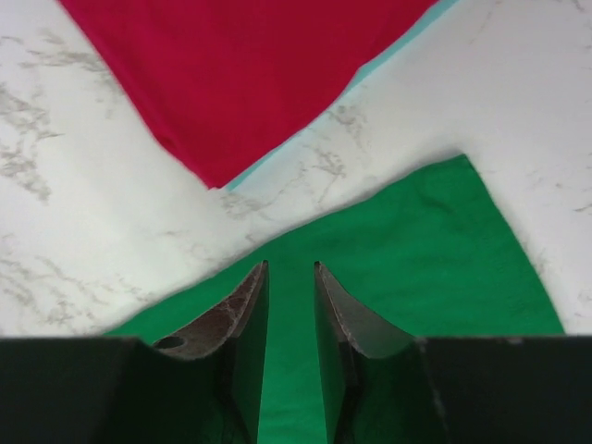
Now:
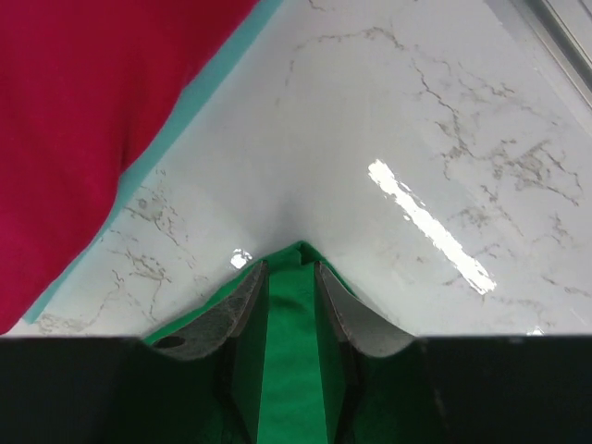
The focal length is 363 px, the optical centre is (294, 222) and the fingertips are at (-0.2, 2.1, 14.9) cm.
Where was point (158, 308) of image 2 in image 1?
[327, 199]
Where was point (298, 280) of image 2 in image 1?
[452, 189]
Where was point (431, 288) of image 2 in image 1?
[564, 212]
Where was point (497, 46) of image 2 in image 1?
out of view
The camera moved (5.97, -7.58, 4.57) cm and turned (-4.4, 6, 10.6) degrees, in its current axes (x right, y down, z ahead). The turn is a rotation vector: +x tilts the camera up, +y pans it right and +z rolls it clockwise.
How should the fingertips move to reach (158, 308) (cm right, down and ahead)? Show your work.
Same point in image 1: (327, 199)
Lens distortion: small
Without the rotation = (327, 199) rotated by (4.4, -6, -10.6) degrees = (282, 169)
Parallax in y = 169 - 308 = -139 px
Pixels from centre = 169 - 222 = -53 px
Depth = (focal length * move down - pixels from centre * move ahead) / parallax = (363 * (-7.58) - (-53) * 4.57) / (-139) = (-2751.54 - (-242.21)) / (-139) = -2509.33 / (-139) = 18.1 cm
Right of the camera = (x - centre x) * depth / focal length = (158 - 294) * 18.1 / 363 = -6.8 cm
Down from the camera = (y - centre y) * depth / focal length = (308 - 222) * 18.1 / 363 = 4.3 cm
From the fingertips = (right, down, depth) - fingertips = (-6.8, 4.3, 18.1) - (-0.2, 2.1, 14.9) = (-6.6, 2.2, 3.2) cm
Is that point where the fingertips would close? no
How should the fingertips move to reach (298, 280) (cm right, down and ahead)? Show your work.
Same point in image 1: (452, 189)
Lens distortion: small
Without the rotation = (452, 189) rotated by (4.4, -6, -10.6) degrees = (400, 138)
Parallax in y = 138 - 280 = -142 px
Pixels from centre = 138 - 222 = -84 px
Depth = (focal length * move down - pixels from centre * move ahead) / parallax = (363 * (-7.58) - (-84) * 4.57) / (-142) = (-2751.54 - (-383.88)) / (-142) = -2367.66 / (-142) = 16.7 cm
Right of the camera = (x - centre x) * depth / focal length = (298 - 294) * 16.7 / 363 = 0.2 cm
Down from the camera = (y - centre y) * depth / focal length = (280 - 222) * 16.7 / 363 = 2.7 cm
From the fingertips = (right, down, depth) - fingertips = (0.2, 2.7, 16.7) - (-0.2, 2.1, 14.9) = (0.4, 0.6, 1.8) cm
Is that point where the fingertips would close? maybe
